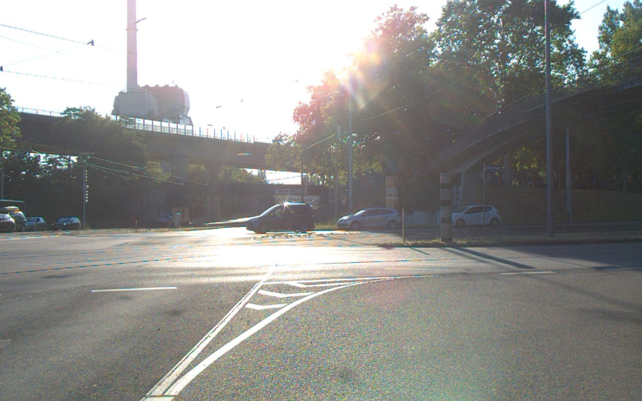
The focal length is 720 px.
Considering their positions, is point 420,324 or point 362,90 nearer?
point 420,324

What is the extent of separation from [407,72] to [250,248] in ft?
164

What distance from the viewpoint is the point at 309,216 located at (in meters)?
43.9

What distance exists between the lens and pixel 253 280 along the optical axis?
581 inches

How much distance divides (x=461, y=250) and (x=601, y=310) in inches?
501

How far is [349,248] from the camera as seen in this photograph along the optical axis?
80.1 ft

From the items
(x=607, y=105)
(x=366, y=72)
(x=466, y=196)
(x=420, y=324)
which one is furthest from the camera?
(x=366, y=72)

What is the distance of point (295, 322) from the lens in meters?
9.41

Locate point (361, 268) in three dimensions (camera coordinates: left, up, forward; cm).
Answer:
(-98, -157, 1744)

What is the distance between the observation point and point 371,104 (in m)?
70.4

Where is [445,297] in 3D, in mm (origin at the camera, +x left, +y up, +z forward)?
(-2095, -1556, 12049)

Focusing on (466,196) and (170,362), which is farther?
(466,196)

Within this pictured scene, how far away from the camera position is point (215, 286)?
44.7ft

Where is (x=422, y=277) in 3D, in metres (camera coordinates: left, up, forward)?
(-2.15, -1.56, 15.15)

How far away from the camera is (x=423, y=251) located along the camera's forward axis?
22.7m

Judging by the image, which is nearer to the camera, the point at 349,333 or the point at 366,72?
the point at 349,333

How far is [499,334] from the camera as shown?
28.1 ft

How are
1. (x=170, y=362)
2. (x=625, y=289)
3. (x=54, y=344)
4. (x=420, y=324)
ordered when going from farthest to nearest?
1. (x=625, y=289)
2. (x=420, y=324)
3. (x=54, y=344)
4. (x=170, y=362)

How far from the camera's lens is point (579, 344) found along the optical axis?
8.05 meters

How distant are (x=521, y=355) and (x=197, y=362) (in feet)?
10.8

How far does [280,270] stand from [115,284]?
13.1 ft

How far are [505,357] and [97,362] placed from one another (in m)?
4.10

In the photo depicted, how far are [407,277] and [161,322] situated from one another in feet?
22.0
